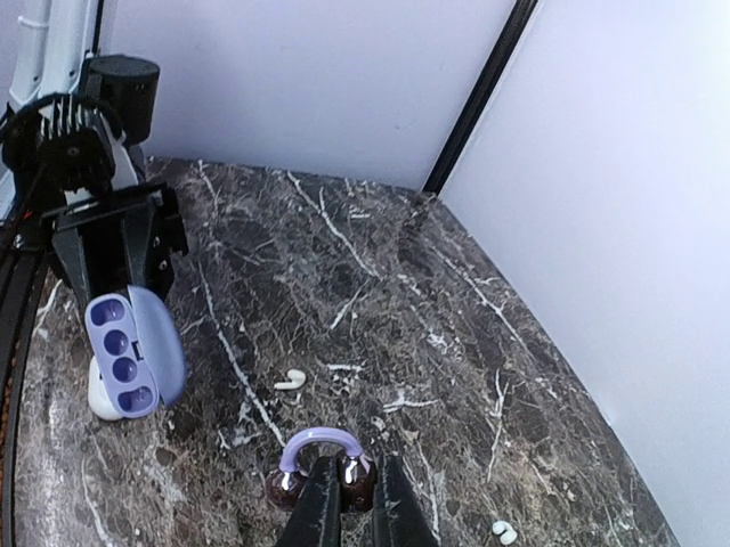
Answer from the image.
- How far away from the viewer does the lavender earbud at (321, 435) sit? Use a full sentence.
- The lavender earbud at (321, 435) appears at a camera distance of 9.0cm.
- Compared with the spot at pixel (65, 288), is the spot at pixel (367, 80) closer to the camera?
- No
- please estimate depth for the spot at pixel (170, 438)
Tell me briefly.
- The spot at pixel (170, 438) sits 27.6cm from the camera.
- What's the distance to the spot at pixel (29, 303) from the camera position? Use a full sentence.
- The camera sees the spot at pixel (29, 303) at a depth of 29.7cm.
- In this image, which is closer: the spot at pixel (440, 530) or the spot at pixel (605, 341)? Use a full sentence.
- Weighing the spot at pixel (440, 530) against the spot at pixel (605, 341) for camera distance, the nearer is the spot at pixel (440, 530).
- Can you measure the spot at pixel (440, 530) to the lavender earbud at (321, 435)? Use a full sentence.
- The actual distance between the spot at pixel (440, 530) and the lavender earbud at (321, 435) is close to 29.1cm.
- the spot at pixel (123, 465) further than 10cm from cam
- Yes
